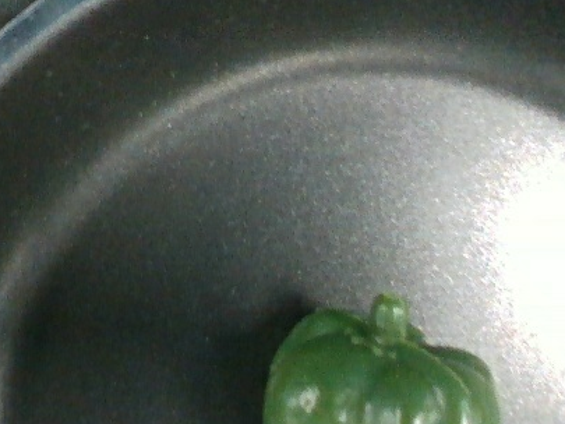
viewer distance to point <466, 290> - 7.9 inches
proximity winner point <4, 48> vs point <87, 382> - point <4, 48>
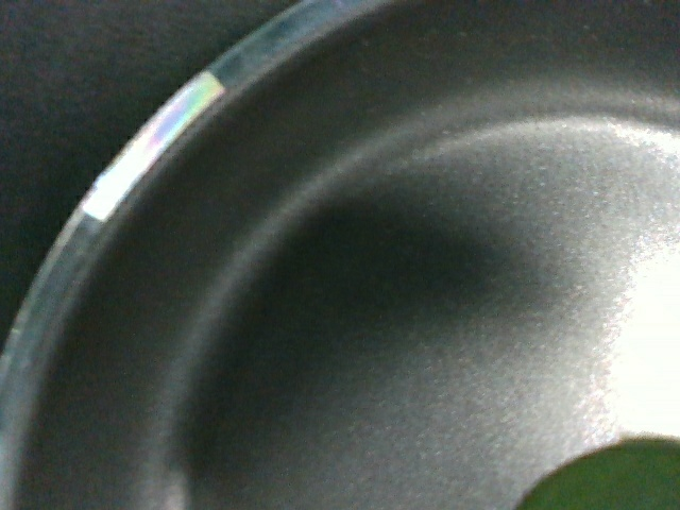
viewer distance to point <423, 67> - 5.4 inches
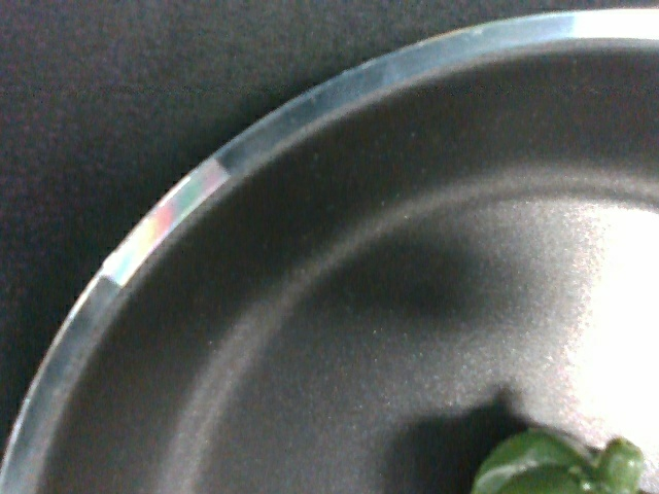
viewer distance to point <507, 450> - 5.4 inches
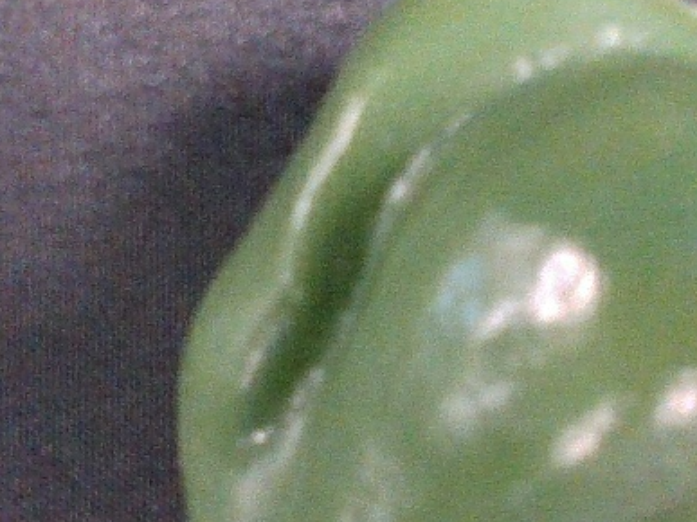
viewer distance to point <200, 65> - 3.9 inches
